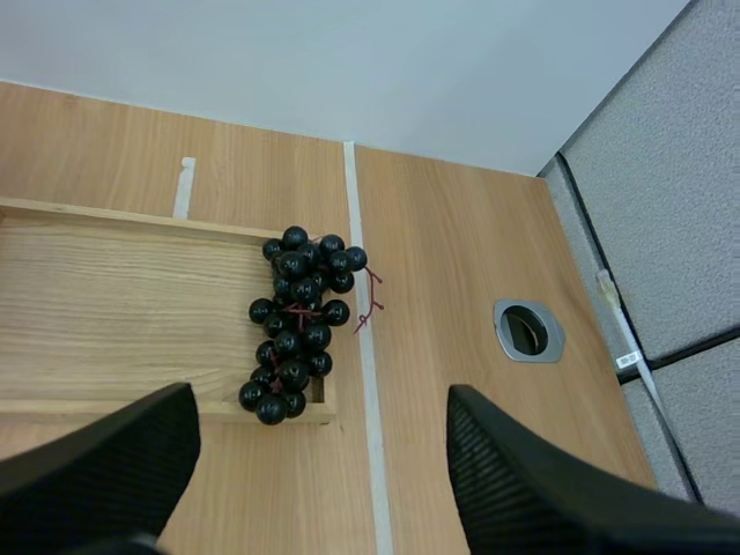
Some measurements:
**Question:** what depth is the grapes at (295, 324) at
Use a full sentence.
**Answer:** The grapes at (295, 324) is at a depth of 33.8 cm.

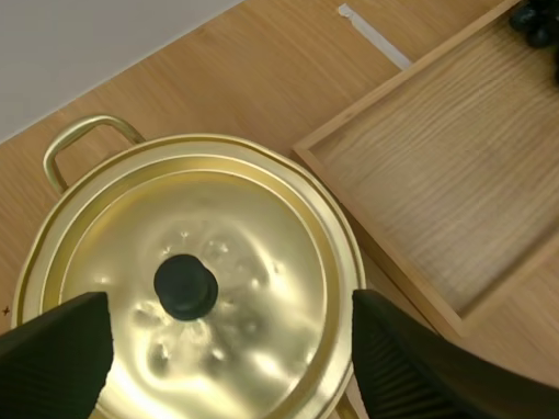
**Question:** what depth is the surface at (544, 145) at
Use a full sentence.
**Answer:** The surface at (544, 145) is at a depth of 30.9 cm.

